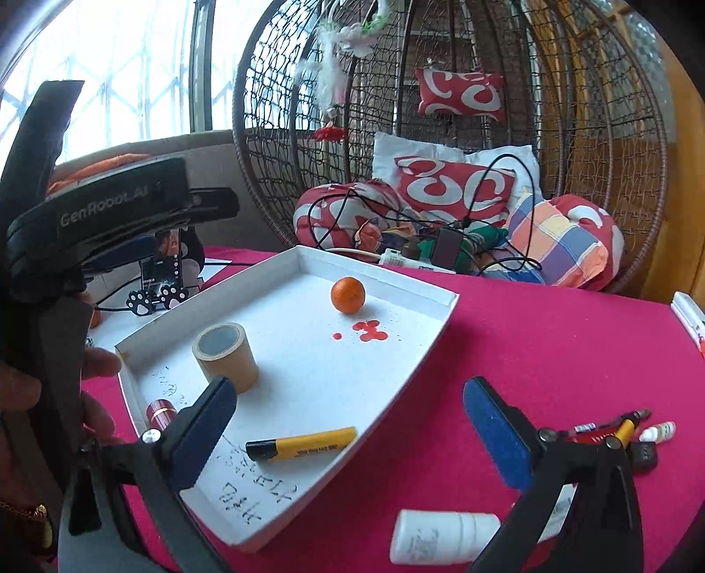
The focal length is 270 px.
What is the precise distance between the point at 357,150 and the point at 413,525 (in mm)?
929

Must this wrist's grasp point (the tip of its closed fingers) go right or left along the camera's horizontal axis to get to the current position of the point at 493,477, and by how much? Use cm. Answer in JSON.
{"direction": "right", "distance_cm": 10.3}

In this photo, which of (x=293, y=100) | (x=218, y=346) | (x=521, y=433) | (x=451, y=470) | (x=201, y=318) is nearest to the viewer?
(x=521, y=433)

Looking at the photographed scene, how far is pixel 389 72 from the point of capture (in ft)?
2.280

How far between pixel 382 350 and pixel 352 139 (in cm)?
78.1

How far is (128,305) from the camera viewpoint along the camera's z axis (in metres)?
0.295

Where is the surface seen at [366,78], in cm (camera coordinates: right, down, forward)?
(5.7, -73.8, 69.3)

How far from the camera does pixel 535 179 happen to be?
64.5 centimetres

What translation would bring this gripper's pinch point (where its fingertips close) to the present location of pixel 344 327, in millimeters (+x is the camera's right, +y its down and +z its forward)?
(-7, -3, 173)

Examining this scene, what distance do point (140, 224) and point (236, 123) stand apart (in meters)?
0.518

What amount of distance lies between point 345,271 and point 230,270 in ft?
0.697

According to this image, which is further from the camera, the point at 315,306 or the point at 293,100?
the point at 293,100

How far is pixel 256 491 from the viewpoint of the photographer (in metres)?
0.145

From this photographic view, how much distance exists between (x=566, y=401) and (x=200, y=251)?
0.511 metres

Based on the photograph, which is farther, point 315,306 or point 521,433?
point 315,306

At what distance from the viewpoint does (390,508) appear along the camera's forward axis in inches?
5.40

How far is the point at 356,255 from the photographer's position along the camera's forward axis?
1.552 feet

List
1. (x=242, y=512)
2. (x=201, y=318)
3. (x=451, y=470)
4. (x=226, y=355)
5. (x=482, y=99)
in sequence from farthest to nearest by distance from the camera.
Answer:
(x=482, y=99) → (x=201, y=318) → (x=226, y=355) → (x=451, y=470) → (x=242, y=512)

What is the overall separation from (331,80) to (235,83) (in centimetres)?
21.5

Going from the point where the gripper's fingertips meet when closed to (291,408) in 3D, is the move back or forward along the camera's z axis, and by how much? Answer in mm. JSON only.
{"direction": "forward", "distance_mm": 81}

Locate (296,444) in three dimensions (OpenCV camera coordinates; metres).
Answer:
(-0.037, 0.102, 0.167)

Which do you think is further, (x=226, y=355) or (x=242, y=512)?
(x=226, y=355)

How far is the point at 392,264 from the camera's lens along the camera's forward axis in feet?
1.422

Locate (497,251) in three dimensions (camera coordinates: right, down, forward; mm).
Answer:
(341, -106, 556)

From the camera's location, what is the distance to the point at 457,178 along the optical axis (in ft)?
2.335

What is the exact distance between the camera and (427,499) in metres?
0.140

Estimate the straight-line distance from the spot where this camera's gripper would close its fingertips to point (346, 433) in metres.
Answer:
0.081
